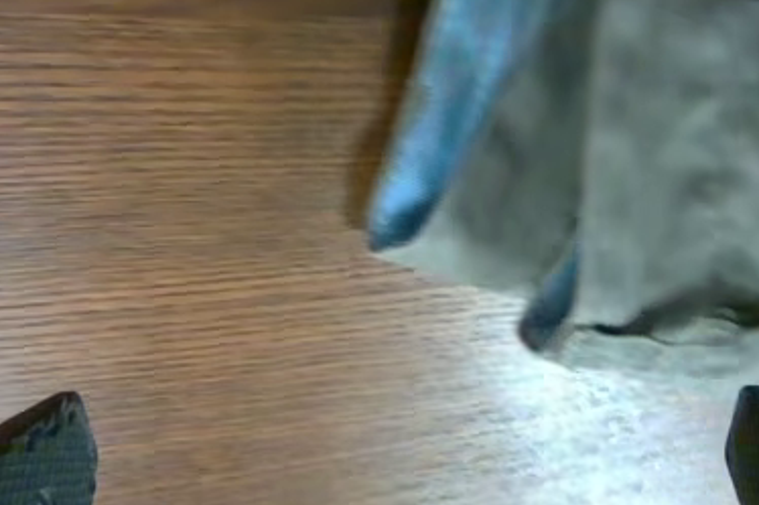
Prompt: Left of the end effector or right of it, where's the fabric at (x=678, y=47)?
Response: right

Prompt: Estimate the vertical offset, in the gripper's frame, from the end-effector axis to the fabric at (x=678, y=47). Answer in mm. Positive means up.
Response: +38

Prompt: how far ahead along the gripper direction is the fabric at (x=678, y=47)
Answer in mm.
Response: 70

